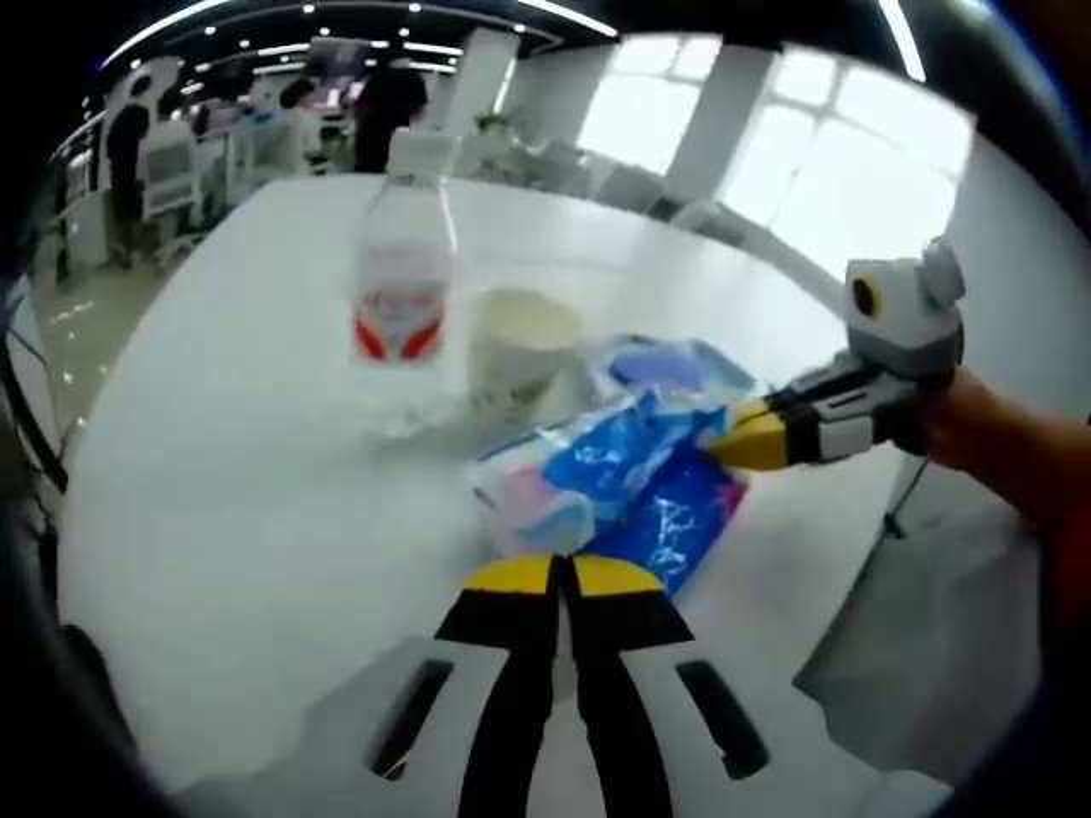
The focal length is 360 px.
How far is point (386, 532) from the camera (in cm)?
16.8
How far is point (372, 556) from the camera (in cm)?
15.5
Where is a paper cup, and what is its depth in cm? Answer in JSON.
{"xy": [524, 341], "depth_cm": 19.4}
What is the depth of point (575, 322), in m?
0.227
